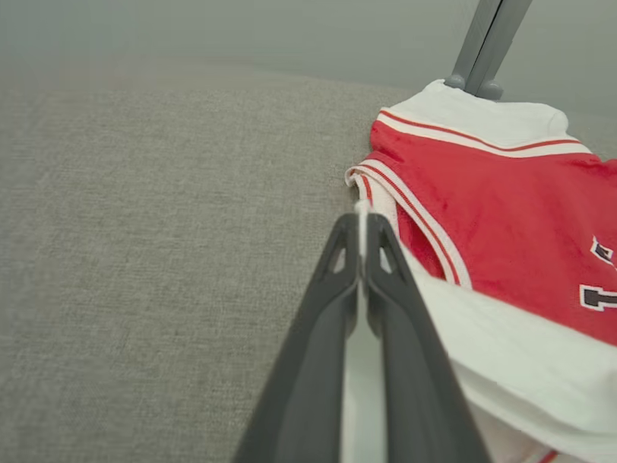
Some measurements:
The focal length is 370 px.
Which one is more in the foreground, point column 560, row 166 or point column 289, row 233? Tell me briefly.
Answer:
Point column 289, row 233, I think.
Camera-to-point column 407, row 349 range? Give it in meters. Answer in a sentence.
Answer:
The depth is 0.067 m.
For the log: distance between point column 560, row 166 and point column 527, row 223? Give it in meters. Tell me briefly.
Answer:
Roughly 0.067 m in a straight line.
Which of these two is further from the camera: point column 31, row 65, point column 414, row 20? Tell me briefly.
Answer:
Point column 414, row 20, I'd say.
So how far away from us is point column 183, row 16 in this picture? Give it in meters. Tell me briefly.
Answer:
Depth: 0.551 m.
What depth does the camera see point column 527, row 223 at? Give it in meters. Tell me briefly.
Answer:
Around 0.202 m.
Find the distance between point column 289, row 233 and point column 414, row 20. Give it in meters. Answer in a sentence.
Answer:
That's roughly 0.480 m.
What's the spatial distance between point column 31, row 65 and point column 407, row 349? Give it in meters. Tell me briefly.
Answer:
Somewhere around 0.358 m.
